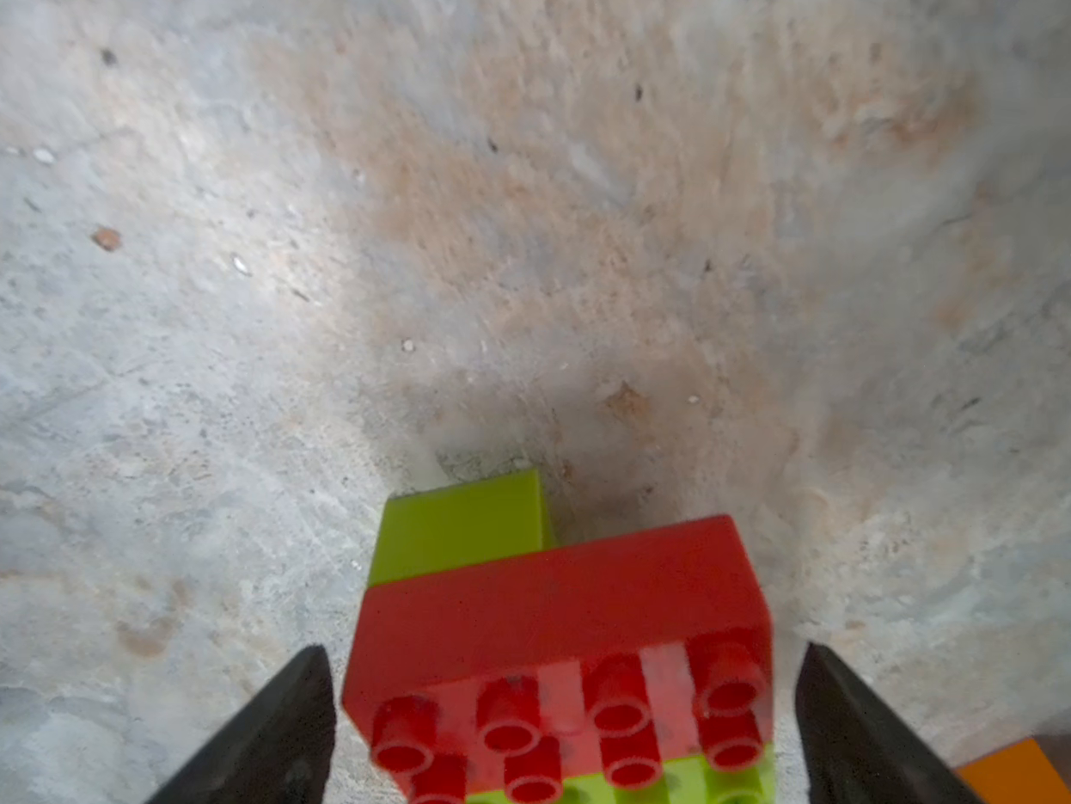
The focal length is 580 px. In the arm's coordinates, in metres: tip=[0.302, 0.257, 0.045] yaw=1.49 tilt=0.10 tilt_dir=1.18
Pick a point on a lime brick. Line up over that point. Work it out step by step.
Lime brick: pixel (459, 524)
Where the gripper would land: (560, 670)
Gap right in the image ≈ -0.017 m
Gap up in the image ≈ 0.012 m
Image right, in the arm's axes = (cos(yaw), sin(yaw)) = (cos(1.49), sin(1.49)) = (0.081, 0.997)
Image up, in the arm's axes = (-sin(yaw), cos(yaw)) = (-0.997, 0.081)
Move = gap right × image right + gap up × image up = -0.017 × (0.081, 0.997) + 0.012 × (-0.997, 0.081) = (-0.013, -0.016) m
Goal = tip + move = (0.302, 0.257) + (-0.013, -0.016) = (0.289, 0.241) m
Length of the move = √((-0.013)² + (-0.016)²) = 0.021 m
Already lined up (within 0.02 m)? 0.021 ≥ 0.02, so no
